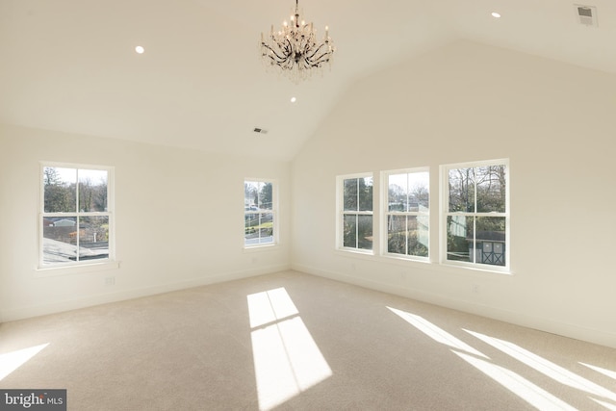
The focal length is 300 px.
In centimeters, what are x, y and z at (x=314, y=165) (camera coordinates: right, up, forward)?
(13, 86, 635)

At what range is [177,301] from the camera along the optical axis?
4586mm

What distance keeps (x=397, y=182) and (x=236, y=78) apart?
306cm

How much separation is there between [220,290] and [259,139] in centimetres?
288

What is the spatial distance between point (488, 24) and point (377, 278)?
385cm

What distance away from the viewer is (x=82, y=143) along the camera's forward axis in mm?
4320

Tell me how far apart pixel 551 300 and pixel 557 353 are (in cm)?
72

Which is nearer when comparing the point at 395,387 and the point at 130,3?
the point at 395,387

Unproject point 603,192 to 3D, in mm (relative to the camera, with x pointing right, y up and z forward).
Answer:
(3117, 142, 3160)

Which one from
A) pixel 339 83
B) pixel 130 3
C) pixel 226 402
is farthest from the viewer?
pixel 339 83

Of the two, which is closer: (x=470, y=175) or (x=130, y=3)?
(x=130, y=3)

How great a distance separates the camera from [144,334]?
3.42 metres

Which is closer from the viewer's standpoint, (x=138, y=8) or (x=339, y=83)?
(x=138, y=8)

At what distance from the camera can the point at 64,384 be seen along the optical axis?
2.45 metres

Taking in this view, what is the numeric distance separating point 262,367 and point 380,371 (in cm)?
106

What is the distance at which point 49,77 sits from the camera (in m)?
3.50

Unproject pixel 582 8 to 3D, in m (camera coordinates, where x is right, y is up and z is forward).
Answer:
(2.02, 1.45, 2.21)

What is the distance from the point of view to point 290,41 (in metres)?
2.72

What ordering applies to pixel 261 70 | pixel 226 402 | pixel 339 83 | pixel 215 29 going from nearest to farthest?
pixel 226 402 < pixel 215 29 < pixel 261 70 < pixel 339 83

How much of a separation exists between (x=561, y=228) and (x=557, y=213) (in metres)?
0.18

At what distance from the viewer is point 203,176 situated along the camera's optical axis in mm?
5547

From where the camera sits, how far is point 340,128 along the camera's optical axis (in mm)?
5816

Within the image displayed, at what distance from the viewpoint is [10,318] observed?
3828 millimetres
